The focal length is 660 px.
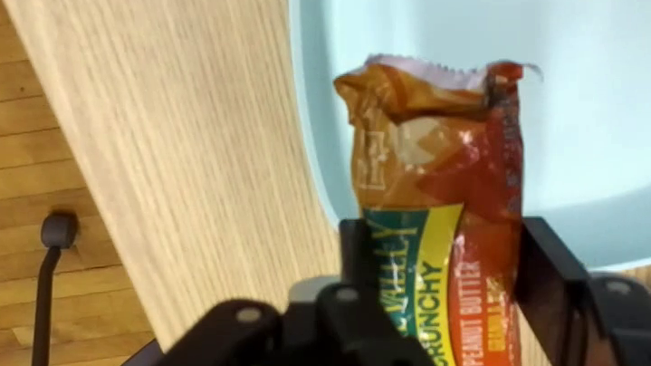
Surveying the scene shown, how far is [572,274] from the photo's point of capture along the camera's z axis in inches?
5.40

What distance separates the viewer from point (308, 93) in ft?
0.736

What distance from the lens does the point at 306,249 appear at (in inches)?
11.62

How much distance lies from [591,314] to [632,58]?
16.1 centimetres

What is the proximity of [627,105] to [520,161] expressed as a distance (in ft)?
0.435

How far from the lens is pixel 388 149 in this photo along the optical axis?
15.1 cm

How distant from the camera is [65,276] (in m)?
1.236

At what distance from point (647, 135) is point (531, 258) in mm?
144

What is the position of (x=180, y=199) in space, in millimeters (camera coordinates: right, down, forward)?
(-61, 7, 279)

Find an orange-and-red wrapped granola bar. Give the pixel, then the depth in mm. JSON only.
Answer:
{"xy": [436, 160], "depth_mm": 148}

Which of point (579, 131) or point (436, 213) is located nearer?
point (436, 213)

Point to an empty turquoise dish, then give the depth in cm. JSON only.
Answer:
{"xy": [572, 8], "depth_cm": 23.9}

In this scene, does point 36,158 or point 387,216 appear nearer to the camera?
point 387,216

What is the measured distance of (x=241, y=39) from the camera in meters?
0.242

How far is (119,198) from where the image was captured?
277 millimetres

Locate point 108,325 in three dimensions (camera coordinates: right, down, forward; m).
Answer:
(-0.431, 0.283, 1.307)

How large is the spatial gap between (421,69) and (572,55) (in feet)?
0.392

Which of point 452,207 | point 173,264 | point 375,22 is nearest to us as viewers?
point 452,207

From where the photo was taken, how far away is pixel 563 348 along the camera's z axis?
13.7 cm
